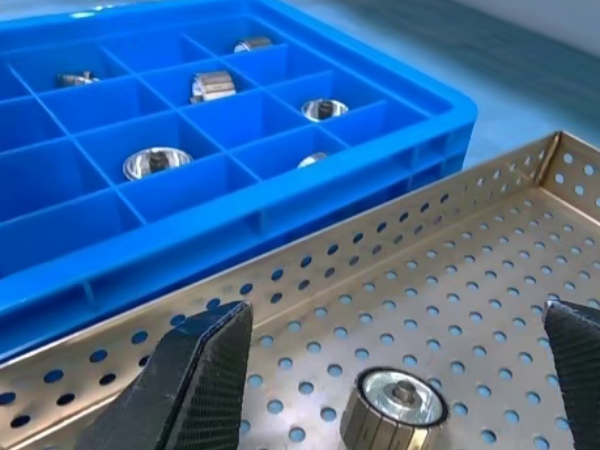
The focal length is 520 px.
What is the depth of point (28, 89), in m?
0.289
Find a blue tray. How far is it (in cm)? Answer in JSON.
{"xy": [47, 243], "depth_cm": 21.8}
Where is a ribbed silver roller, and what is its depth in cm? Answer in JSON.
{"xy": [395, 414], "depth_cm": 17.9}
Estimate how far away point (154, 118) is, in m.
0.279
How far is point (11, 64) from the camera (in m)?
0.311
